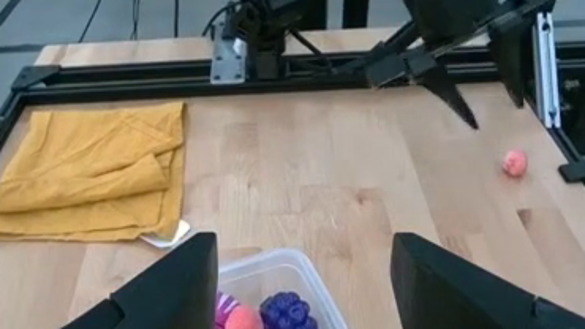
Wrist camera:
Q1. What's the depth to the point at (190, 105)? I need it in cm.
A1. Depth: 73.7 centimetres.

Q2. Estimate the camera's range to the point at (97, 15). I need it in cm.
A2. Maybe 292.0 centimetres.

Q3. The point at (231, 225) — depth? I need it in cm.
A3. Depth: 56.7 centimetres.

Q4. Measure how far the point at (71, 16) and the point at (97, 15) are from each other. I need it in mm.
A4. Close to 147 millimetres.

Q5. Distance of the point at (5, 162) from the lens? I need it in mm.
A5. The point at (5, 162) sits about 641 millimetres away.

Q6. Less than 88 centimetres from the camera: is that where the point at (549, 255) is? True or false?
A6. True.

